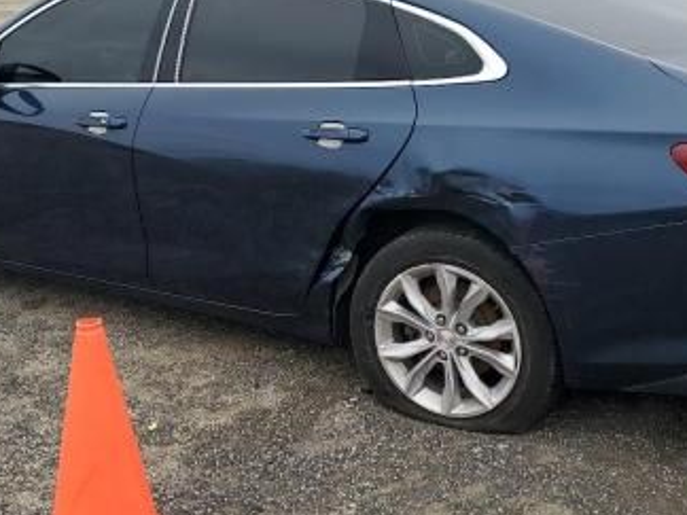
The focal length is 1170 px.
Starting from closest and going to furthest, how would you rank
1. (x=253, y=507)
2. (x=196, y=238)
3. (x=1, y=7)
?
(x=253, y=507)
(x=196, y=238)
(x=1, y=7)

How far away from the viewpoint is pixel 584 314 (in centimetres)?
338

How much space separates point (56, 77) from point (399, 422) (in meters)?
1.95

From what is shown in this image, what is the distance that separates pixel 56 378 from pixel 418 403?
4.54 ft

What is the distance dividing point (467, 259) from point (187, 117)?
3.91 feet

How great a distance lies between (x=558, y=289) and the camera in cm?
339

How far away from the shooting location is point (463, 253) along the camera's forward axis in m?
3.54

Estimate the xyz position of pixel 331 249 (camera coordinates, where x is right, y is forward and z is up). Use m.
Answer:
(-0.04, 3.84, 0.03)

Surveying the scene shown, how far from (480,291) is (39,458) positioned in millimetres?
1474

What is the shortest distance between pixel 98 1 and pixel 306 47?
3.47 ft

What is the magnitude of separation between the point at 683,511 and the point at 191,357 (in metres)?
1.94

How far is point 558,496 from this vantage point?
3.36 m

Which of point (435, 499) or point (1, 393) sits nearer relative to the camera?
point (435, 499)

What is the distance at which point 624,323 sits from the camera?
3344mm

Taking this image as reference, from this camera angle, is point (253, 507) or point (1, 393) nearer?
point (253, 507)

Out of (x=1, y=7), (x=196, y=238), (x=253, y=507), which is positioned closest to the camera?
(x=253, y=507)

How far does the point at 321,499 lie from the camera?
11.1 ft

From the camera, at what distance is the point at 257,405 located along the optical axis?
402 centimetres

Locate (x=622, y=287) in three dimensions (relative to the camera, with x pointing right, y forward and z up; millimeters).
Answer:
(787, 3307, -83)

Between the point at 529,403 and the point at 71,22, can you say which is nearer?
the point at 529,403

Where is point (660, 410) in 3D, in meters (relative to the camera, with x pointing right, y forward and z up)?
(1.03, 3.84, -0.50)

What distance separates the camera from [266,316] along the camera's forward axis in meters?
4.11

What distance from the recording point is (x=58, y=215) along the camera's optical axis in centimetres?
456
